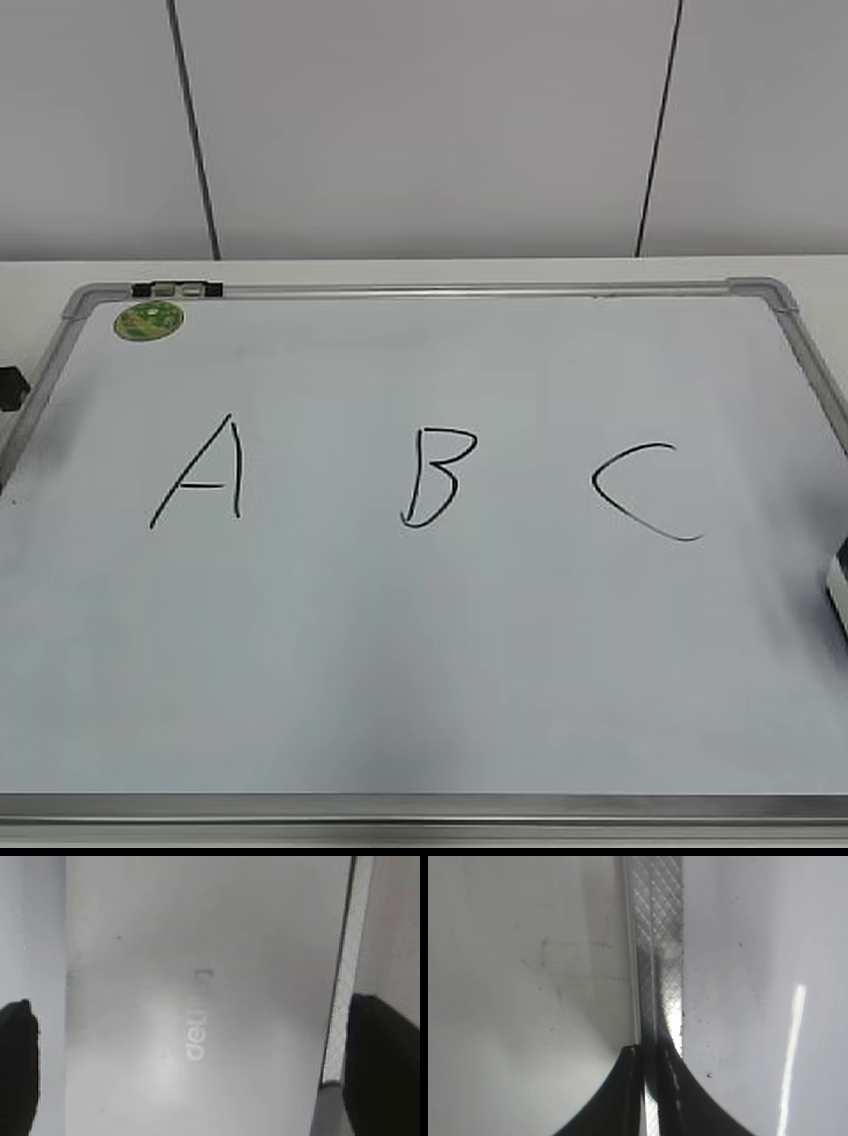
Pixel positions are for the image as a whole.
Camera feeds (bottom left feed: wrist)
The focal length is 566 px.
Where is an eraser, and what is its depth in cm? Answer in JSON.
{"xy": [210, 894], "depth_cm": 12.4}
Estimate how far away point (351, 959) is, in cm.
16.1
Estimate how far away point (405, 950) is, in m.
0.169
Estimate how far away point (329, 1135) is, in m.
0.173
